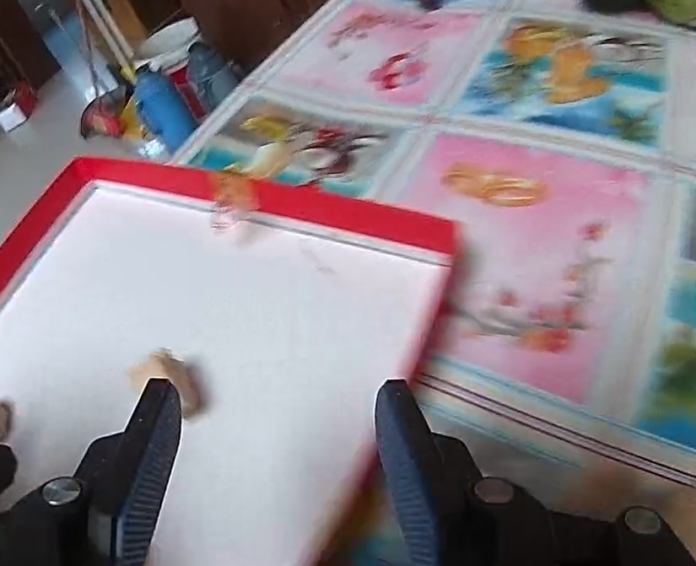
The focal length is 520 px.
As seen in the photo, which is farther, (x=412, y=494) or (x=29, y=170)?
(x=29, y=170)

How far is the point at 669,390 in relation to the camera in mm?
168

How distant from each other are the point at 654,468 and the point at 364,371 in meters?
0.12

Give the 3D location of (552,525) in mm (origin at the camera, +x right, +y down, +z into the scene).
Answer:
(34, 39, 74)

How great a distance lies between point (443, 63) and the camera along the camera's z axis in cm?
33.1

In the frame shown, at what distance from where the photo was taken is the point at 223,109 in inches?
13.73

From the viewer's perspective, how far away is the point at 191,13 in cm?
150.7

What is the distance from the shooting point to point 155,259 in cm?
27.2

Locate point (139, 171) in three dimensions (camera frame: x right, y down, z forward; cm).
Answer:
(-12.6, -6.8, 29.3)

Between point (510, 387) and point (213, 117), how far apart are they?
0.27 metres

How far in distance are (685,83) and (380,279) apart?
0.23 metres

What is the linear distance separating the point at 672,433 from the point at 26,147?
295.9 cm

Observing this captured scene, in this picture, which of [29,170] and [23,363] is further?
[29,170]

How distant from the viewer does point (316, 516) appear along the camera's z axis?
0.17 m

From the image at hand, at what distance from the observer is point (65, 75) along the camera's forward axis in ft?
9.46

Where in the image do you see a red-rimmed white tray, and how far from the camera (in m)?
[436, 226], 0.211 m

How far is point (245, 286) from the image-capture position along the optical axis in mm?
247
